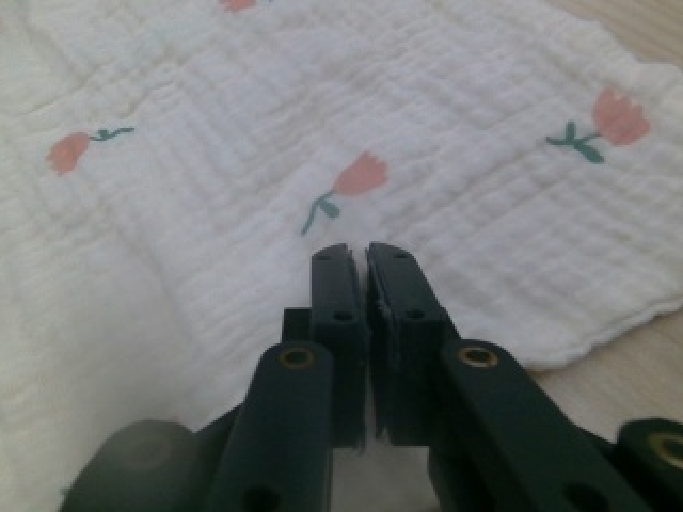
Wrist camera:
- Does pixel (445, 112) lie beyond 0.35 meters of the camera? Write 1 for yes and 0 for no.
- 0
